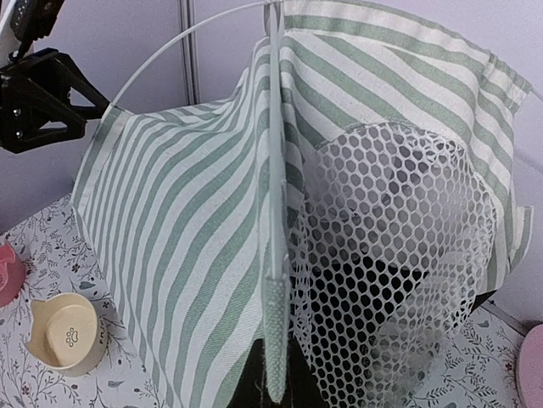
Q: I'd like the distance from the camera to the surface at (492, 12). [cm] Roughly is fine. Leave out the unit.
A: 23
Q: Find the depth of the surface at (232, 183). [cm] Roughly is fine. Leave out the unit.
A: 14
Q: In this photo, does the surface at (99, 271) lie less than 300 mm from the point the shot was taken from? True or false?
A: False
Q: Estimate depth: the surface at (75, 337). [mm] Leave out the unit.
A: 330
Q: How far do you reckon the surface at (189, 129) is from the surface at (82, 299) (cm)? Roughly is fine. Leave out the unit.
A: 35
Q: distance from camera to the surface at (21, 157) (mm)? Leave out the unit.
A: 494
